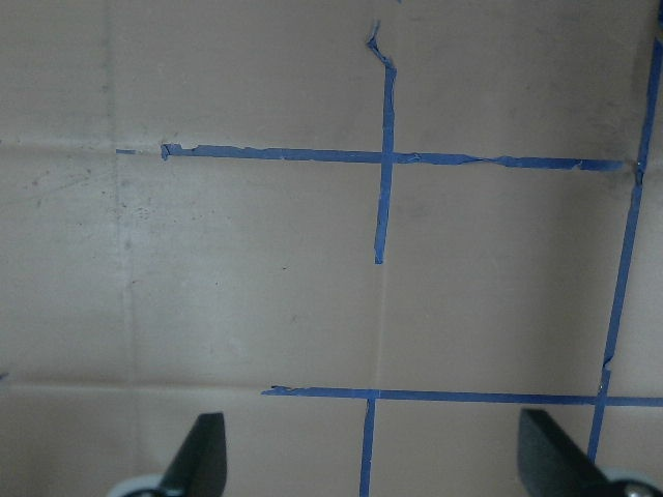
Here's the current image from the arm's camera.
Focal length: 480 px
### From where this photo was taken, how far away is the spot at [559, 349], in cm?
48.1 centimetres

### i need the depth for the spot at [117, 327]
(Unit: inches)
18.7 inches

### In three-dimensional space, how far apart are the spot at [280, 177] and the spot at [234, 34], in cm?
13.0 centimetres

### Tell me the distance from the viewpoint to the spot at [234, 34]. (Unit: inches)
16.5 inches

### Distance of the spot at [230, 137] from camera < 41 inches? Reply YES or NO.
YES

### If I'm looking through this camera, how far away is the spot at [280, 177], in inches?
17.5 inches

